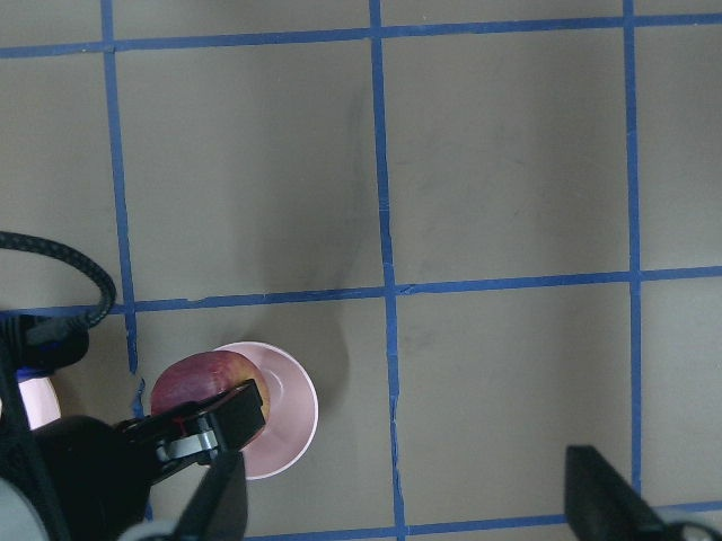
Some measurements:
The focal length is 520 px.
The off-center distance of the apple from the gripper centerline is 12.7 cm left.
